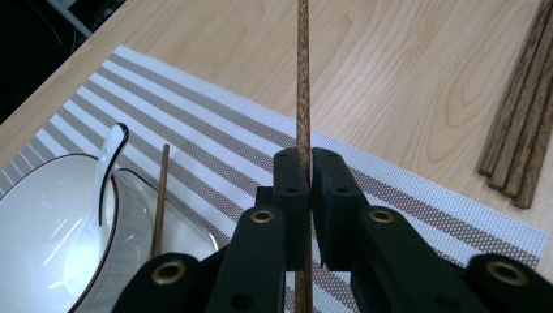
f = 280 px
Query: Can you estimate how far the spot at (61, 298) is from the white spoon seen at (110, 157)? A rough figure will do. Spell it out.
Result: One hundred twenty millimetres
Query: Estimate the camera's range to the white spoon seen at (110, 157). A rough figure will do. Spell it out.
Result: One hundred sixty-two millimetres
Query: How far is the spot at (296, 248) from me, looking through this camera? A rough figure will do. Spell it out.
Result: Seventy-seven millimetres
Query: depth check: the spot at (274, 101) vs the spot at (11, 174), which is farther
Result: The spot at (11, 174)
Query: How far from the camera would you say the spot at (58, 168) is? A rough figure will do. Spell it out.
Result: One hundred ninety-five millimetres
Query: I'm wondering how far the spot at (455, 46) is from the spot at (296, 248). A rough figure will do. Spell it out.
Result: Two hundred twenty-five millimetres
